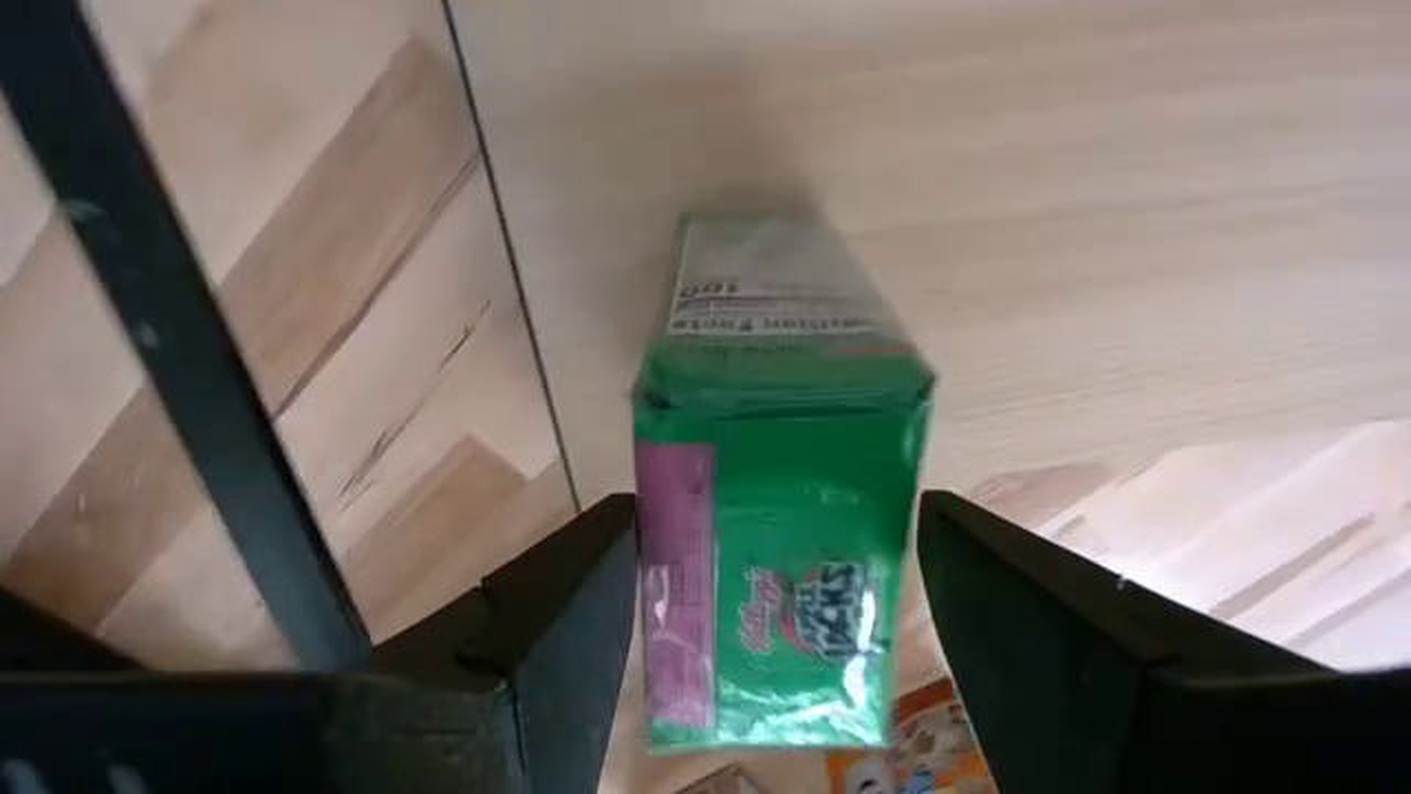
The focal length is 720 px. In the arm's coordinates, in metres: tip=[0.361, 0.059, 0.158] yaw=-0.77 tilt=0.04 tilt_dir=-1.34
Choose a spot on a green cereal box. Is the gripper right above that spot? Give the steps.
Green cereal box: pixel (777, 550)
Going straight down, the gripper lands at: (790, 520)
Gap right in the picture: about -0.003 m
Gap up in the picture: about -0.001 m
Picture right, in the arm's axes = (cos(yaw), sin(yaw)) = (cos(-0.77), sin(-0.77)) = (0.718, -0.696)
Picture up, in the arm's axes = (-sin(yaw), cos(yaw)) = (0.696, 0.718)
Move = gap right * picture right + gap up * picture up = -0.003 * (0.718, -0.696) + (-0.001) * (0.696, 0.718) = (-0.003, 0.001) m
New position = tip + move = (0.361, 0.059) + (-0.003, 0.001) = (0.358, 0.060) m
Length of the move = sqrt((-0.003)^2 + 0.001^2) = 0.003 m
Lined up (within 0.02 m)? 0.003 < 0.02, so yes
